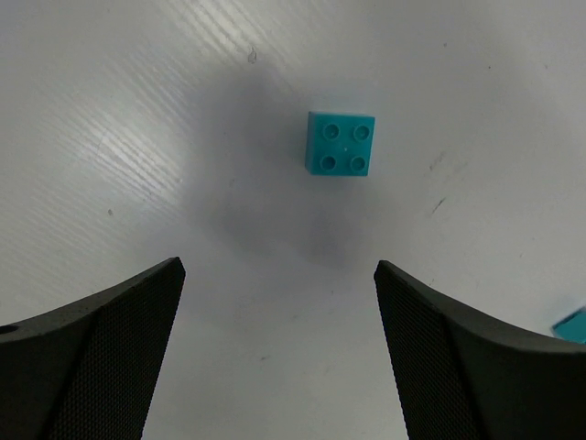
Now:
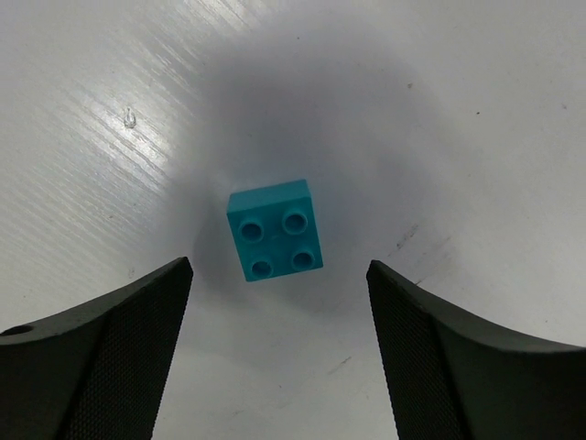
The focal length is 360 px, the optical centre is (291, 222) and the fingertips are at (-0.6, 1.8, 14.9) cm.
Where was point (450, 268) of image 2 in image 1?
[465, 189]
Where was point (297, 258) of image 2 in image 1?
[355, 161]
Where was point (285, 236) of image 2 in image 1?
[352, 141]
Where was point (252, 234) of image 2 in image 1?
[331, 133]
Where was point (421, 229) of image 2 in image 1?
[447, 156]
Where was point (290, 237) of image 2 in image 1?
[355, 143]
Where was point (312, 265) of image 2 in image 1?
[362, 170]
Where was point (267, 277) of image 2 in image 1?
[329, 172]
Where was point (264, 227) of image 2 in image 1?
[340, 131]
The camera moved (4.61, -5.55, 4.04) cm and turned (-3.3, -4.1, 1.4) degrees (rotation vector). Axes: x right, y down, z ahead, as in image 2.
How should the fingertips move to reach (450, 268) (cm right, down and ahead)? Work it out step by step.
Same point in image 1: (465, 189)
Lens distortion: small
Without the rotation = (465, 189) rotated by (3.3, 4.1, -1.4) degrees = (498, 161)
Shift in y = 161 − 268 = -107 px
Pixels from centre = 161 − 222 = -61 px
Depth = (focal length × move down − pixels from centre × move ahead) / shift = (360 × (-5.55) − (-61) × 4.04) / (-107) = (-1998 − (-246.44)) / (-107) = -1751.56 / (-107) = 16.4 cm
Right of the camera = (x − centre x) × depth / focal length = (450 − 291) × 16.4 / 360 = 7.2 cm
Down from the camera = (y − centre y) × depth / focal length = (268 − 222) × 16.4 / 360 = 2.1 cm
From the fingertips = (right, down, depth) − fingertips = (7.2, 2.1, 16.4) − (-0.6, 1.8, 14.9) = (7.8, 0.3, 1.5) cm
If I closed now, would that point be between the fingertips? no
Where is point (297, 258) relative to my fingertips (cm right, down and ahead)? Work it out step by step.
Same point in image 1: (355, 161)
Lens distortion: small
Without the rotation = (355, 161) rotated by (3.3, 4.1, -1.4) degrees = (381, 136)
Shift in y = 136 − 258 = -122 px
Pixels from centre = 136 − 222 = -86 px
Depth = (focal length × move down − pixels from centre × move ahead) / shift = (360 × (-5.55) − (-86) × 4.04) / (-122) = (-1998 − (-347.44)) / (-122) = -1650.56 / (-122) = 13.5 cm
Right of the camera = (x − centre x) × depth / focal length = (297 − 291) × 13.5 / 360 = 0.2 cm
Down from the camera = (y − centre y) × depth / focal length = (258 − 222) × 13.5 / 360 = 1.4 cm
From the fingertips = (right, down, depth) − fingertips = (0.2, 1.4, 13.5) − (-0.6, 1.8, 14.9) = (0.8, -0.4, -1.4) cm
If I closed now, would that point be between the fingertips? maybe
